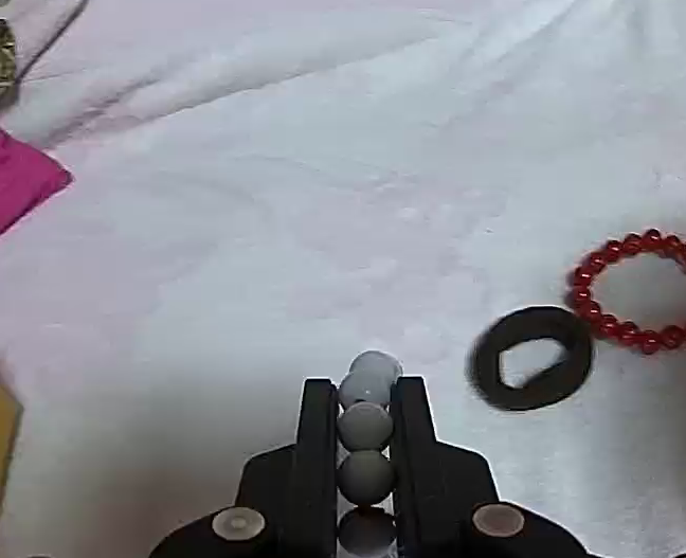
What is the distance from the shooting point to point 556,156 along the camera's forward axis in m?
0.32

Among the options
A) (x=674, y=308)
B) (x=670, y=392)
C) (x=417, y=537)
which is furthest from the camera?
(x=674, y=308)

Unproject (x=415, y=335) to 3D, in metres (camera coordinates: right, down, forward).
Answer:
(0.029, 0.023, 0.258)

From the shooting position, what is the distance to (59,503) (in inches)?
9.12

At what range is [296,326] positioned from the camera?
276 mm

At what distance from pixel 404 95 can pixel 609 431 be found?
0.873 ft

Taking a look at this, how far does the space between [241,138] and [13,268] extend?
0.560 feet

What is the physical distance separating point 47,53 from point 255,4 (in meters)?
0.19

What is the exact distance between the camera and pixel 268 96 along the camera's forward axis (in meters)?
0.46

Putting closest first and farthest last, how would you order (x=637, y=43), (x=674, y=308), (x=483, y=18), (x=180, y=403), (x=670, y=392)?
1. (x=670, y=392)
2. (x=674, y=308)
3. (x=180, y=403)
4. (x=637, y=43)
5. (x=483, y=18)

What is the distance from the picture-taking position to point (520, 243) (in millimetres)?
279

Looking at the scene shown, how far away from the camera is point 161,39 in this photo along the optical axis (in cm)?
50.1

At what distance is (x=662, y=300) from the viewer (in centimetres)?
23.8

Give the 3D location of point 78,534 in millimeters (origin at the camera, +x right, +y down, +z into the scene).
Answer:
(-100, 98, 220)

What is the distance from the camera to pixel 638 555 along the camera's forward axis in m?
0.17

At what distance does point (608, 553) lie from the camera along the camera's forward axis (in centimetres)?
17.7

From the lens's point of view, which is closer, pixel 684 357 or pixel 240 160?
pixel 684 357

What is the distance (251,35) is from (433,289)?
1.032 feet

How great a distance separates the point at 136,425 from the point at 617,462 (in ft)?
0.61

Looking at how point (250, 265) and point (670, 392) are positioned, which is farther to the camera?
point (250, 265)

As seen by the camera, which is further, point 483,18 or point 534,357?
point 483,18

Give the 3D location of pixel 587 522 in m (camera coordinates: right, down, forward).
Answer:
(0.076, 0.078, 0.186)

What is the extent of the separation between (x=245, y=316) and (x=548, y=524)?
221mm
